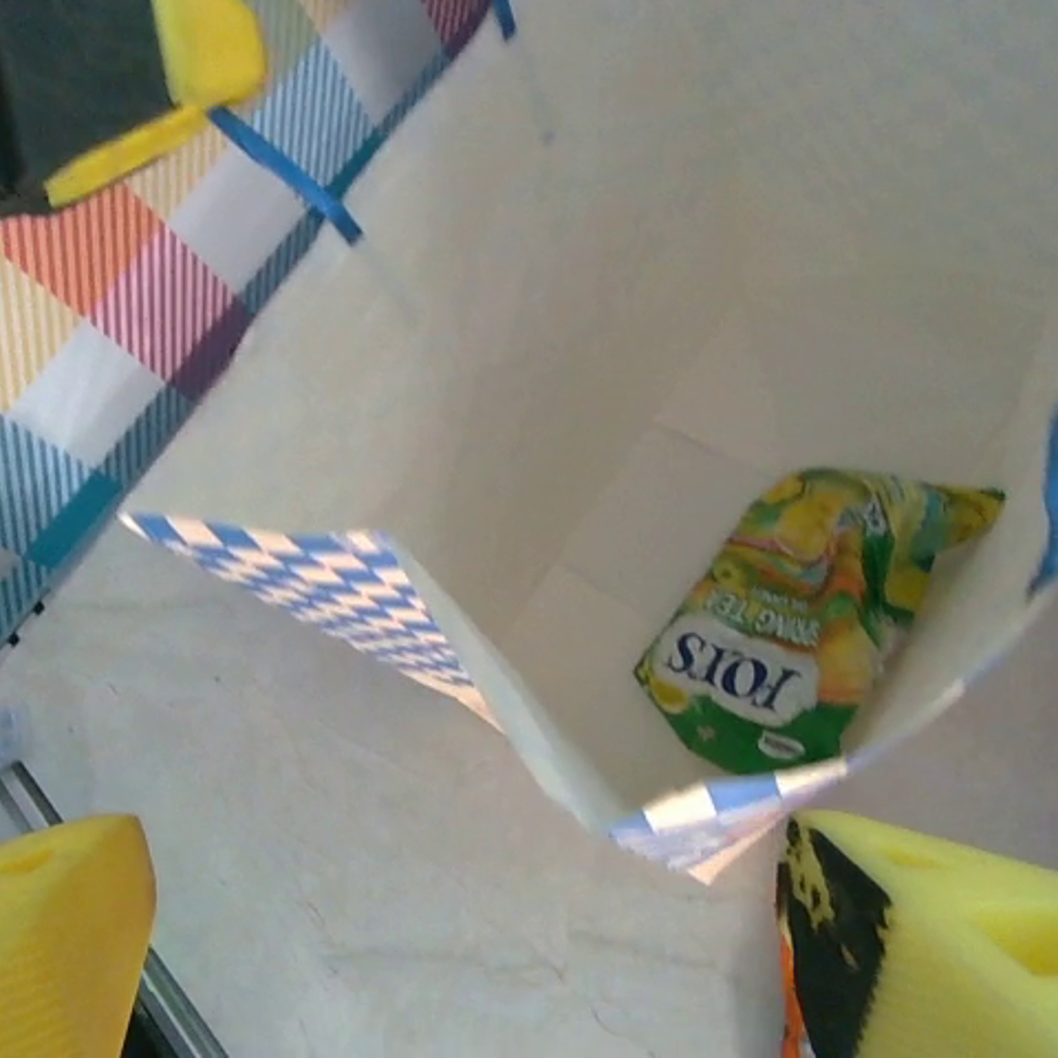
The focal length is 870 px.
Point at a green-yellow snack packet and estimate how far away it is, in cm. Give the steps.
Location: (810, 620)
Opposite edges: (703, 759), (895, 477)
Apparent span = √((895 - 703)² + (759 - 477)²) = 341 px
Physical span ≈ 15.0 cm
Depth = focal length × physical span / apparent span = 870 × 15.0 / 341 = 38.3 cm
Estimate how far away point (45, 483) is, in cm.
64.7
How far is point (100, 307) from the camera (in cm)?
60.3
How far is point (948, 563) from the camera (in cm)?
34.0
